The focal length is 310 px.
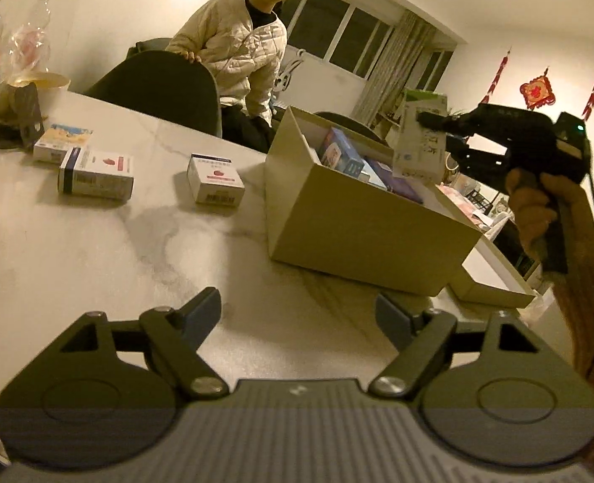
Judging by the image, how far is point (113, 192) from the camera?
28.0 centimetres

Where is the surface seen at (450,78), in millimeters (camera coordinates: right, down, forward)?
(2074, -2171, 3435)

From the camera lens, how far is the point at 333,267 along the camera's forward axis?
33.4cm

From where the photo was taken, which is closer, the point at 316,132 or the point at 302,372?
the point at 302,372

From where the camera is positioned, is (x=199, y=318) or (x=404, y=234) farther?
(x=404, y=234)

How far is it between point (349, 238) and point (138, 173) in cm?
26.5

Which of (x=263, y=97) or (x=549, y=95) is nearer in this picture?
(x=263, y=97)

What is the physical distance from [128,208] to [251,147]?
0.81 metres

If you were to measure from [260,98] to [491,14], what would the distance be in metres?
3.27

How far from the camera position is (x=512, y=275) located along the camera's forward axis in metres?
0.54

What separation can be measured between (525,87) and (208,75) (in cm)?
301.7

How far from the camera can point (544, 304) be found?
1495mm

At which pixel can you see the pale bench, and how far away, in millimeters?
[87, 247], 224 millimeters

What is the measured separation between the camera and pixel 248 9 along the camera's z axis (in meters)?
0.97

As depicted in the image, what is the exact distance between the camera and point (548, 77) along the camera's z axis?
188.0 centimetres

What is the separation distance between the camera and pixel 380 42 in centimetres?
412.3

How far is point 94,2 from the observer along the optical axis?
23.16 inches

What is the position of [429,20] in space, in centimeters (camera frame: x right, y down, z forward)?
(173.5, -285.4, 305.7)
